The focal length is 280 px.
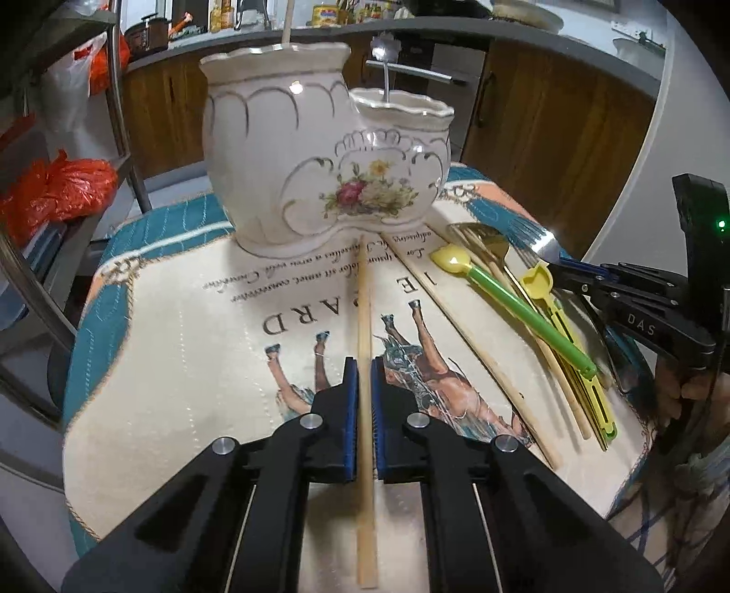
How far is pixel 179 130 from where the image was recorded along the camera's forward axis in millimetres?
1022

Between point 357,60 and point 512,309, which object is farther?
point 357,60

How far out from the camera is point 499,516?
0.048m

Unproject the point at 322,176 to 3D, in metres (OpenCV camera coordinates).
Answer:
(-0.021, -0.066, 0.140)

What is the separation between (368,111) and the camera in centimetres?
14.0

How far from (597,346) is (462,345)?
0.122 m

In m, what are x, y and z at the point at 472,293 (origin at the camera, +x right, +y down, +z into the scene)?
(0.074, -0.004, 0.178)

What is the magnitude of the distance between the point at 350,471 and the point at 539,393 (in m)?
0.125

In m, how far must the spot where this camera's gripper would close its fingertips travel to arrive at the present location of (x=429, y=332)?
0.048

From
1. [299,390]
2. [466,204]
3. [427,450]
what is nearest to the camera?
[427,450]

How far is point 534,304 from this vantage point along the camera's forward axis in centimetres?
16.9

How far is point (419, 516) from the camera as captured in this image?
9.0 centimetres

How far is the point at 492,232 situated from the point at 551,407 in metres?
0.135

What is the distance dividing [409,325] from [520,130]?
566 mm

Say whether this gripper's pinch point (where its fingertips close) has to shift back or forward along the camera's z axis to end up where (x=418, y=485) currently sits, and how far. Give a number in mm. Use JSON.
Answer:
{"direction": "back", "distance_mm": 31}

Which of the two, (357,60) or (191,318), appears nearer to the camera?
(191,318)

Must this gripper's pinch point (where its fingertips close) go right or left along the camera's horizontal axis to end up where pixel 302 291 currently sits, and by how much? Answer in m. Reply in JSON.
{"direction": "left", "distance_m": 0.035}

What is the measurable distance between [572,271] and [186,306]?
26.4cm

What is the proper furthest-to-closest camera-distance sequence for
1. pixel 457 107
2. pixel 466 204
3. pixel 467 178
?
pixel 457 107, pixel 467 178, pixel 466 204

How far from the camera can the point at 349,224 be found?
0.200 metres

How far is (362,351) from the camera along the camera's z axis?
0.440 feet

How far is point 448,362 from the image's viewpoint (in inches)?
5.60

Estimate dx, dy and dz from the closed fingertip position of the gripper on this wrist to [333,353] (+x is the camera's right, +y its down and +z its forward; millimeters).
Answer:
(-14, -7, 9)

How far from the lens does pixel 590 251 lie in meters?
0.321

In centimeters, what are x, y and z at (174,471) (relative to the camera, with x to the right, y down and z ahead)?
(-8.4, 7.8, 8.8)

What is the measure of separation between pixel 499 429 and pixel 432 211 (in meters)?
0.189

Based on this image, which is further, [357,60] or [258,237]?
[357,60]
